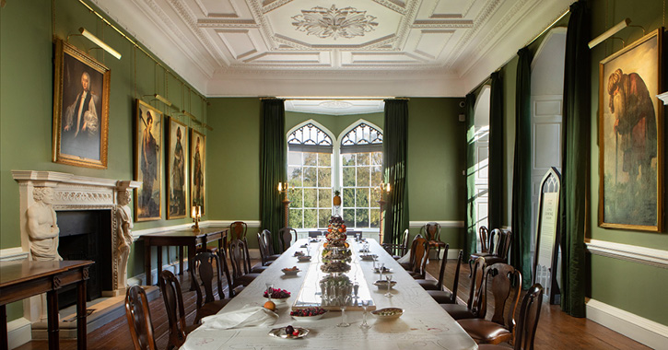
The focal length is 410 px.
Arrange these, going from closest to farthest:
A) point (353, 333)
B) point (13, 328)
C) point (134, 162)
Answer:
point (353, 333)
point (13, 328)
point (134, 162)

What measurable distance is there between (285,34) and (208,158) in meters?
3.97

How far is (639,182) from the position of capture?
14.0ft

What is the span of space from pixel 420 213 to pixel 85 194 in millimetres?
7556

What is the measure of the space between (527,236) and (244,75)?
7397mm

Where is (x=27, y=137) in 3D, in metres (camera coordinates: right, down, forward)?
(-3.14, -0.38, 4.24)

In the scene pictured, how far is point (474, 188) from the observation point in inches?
393

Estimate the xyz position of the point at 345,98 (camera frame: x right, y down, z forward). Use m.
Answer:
(0.28, -1.96, 10.56)

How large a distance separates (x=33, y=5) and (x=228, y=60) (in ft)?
17.6

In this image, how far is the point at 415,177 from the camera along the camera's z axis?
10.5m

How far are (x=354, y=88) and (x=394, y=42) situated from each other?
2173mm

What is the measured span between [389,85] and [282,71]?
272cm

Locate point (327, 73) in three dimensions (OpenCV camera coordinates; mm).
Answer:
(-162, -2553, 10383)

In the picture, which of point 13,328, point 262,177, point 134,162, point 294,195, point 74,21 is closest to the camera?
point 13,328

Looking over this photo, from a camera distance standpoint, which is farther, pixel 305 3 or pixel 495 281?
pixel 305 3

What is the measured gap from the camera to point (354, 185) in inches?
514

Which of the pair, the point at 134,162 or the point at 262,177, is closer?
the point at 134,162

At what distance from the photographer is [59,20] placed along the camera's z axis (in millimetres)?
4750

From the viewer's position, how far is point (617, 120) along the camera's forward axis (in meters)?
4.60

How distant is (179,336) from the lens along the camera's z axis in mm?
2879

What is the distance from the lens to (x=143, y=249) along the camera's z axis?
6812 mm

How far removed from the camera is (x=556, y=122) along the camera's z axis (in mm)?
7012

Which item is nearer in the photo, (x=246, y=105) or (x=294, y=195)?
(x=246, y=105)
